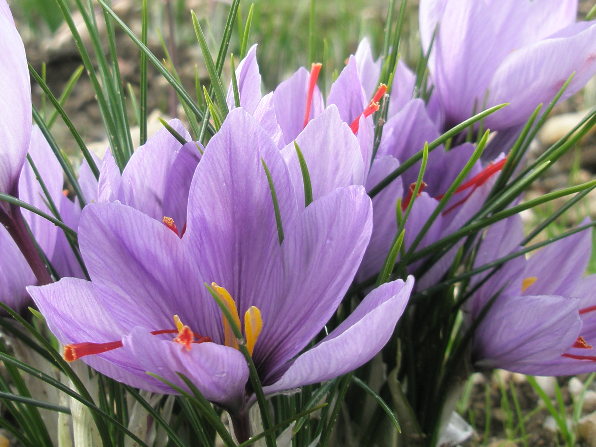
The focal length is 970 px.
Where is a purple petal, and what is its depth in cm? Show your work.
Location: (237, 207)
Edges: (214, 336), (247, 112)
Size in the image = √((247 - 214)² + (336 - 112)²) = 226 px
True size ≈ 4.5 cm
Distance from the camera = focal length × true size / size in the image = 970 × 4.5 / 226 = 19.3 cm
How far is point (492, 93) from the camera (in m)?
0.247
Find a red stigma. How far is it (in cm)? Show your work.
Location: (112, 345)
Edges: (62, 352), (209, 335)
Size in the image = √((209 - 62)² + (352 - 335)²) = 148 px
True size ≈ 2.7 cm
Distance from the camera = focal length × true size / size in the image = 970 × 2.7 / 148 = 17.7 cm
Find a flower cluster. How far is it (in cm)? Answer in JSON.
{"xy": [236, 194], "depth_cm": 19.0}
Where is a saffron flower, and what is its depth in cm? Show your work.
Location: (231, 262)
Edges: (49, 325), (368, 234)
Size in the image = √((368 - 49)² + (325 - 234)²) = 332 px
True size ≈ 6.5 cm
Distance from the camera = focal length × true size / size in the image = 970 × 6.5 / 332 = 19.0 cm
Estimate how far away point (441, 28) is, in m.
0.255
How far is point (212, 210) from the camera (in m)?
0.190
